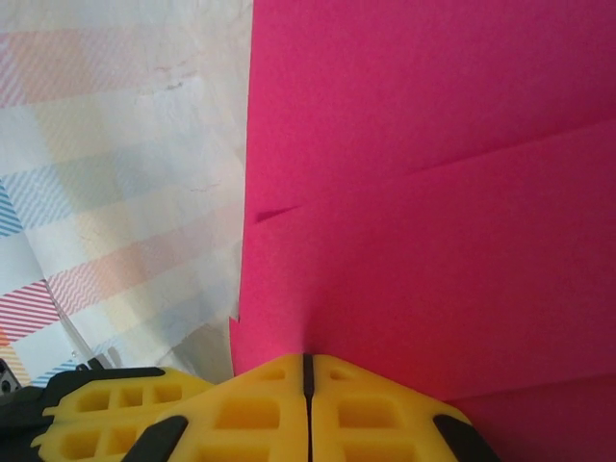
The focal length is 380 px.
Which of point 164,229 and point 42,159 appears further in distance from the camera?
point 42,159

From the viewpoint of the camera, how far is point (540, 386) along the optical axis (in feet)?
0.175

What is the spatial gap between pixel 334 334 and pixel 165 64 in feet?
0.250

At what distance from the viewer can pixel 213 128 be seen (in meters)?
0.088

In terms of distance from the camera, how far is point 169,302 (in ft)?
0.534

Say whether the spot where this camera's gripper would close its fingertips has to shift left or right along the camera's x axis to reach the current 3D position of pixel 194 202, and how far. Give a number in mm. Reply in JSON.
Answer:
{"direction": "left", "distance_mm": 33}

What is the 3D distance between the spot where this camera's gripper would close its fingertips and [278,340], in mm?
12

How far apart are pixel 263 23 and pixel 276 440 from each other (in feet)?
0.222

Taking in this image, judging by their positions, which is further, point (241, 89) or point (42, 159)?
point (42, 159)

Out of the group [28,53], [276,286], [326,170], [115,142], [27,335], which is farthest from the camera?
[27,335]

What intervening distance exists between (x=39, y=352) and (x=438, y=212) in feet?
2.455

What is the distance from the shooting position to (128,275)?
19.8 cm

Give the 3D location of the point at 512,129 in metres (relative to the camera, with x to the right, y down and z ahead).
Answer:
(0.024, -0.012, 0.044)

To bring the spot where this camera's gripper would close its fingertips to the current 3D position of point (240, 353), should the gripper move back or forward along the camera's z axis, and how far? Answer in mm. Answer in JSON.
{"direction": "forward", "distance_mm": 29}

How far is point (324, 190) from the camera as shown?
0.224 ft

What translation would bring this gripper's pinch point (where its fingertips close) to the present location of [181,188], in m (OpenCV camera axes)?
(-0.038, -0.048, 0.020)

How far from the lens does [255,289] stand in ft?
0.318

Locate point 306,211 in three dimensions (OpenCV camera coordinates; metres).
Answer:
(0.001, -0.004, 0.073)

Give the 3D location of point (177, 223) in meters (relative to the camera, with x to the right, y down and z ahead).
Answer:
(-0.041, -0.003, 0.125)

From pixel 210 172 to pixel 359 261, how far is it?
49mm

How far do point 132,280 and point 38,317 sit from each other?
0.539 meters

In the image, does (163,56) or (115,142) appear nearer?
(163,56)

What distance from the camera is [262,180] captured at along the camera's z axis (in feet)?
0.263

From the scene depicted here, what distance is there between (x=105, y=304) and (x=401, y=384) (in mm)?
271

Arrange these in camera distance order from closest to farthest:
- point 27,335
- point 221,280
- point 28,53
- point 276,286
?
1. point 276,286
2. point 221,280
3. point 28,53
4. point 27,335

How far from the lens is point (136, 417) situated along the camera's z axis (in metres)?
0.124

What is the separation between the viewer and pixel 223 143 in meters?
0.088
